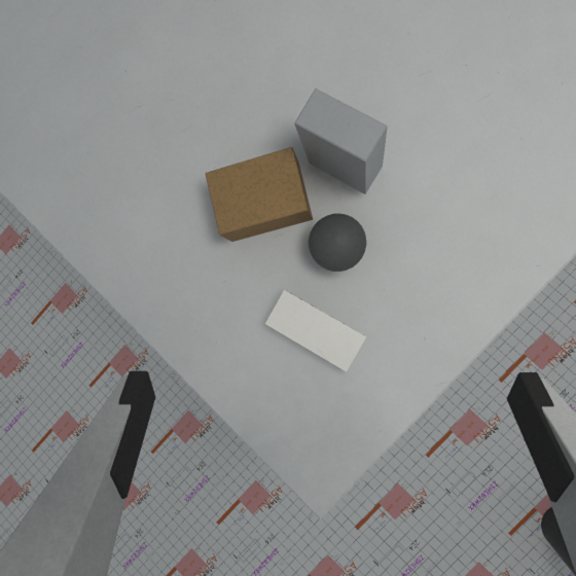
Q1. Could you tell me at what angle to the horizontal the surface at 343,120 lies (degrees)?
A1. 0

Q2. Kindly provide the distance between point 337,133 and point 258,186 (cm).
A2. 7.7

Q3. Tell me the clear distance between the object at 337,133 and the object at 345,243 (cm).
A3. 2.4

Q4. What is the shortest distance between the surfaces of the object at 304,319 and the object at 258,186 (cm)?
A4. 4.9

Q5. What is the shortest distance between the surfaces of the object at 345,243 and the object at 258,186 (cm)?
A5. 0.8

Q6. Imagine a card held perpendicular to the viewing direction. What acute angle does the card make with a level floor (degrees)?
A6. 10

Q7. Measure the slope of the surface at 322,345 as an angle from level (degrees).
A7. 0

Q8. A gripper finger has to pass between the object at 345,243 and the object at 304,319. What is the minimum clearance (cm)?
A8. 3.0

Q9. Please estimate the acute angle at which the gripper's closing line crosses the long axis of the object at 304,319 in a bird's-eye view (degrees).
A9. 30

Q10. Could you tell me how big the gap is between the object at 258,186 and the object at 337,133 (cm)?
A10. 0.8

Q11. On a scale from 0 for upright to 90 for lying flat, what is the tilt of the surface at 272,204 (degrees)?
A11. 90

